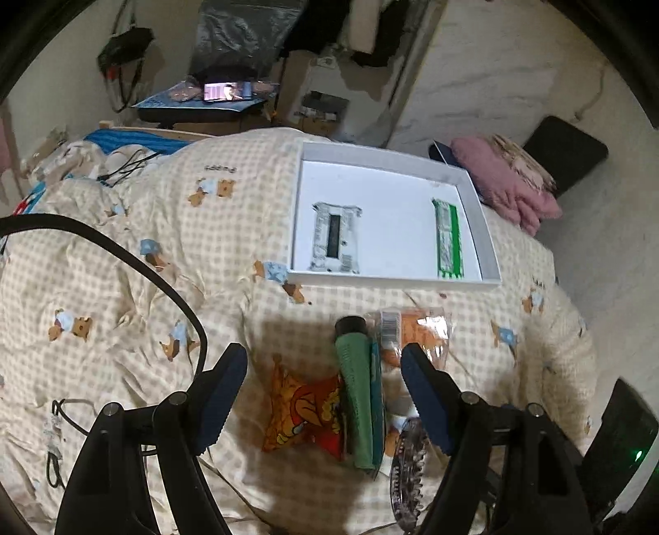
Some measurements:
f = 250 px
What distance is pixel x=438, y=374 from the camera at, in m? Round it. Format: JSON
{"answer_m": 0.09}
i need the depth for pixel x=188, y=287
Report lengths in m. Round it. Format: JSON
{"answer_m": 0.28}
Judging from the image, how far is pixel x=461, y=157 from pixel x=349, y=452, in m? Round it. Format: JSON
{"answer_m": 0.90}
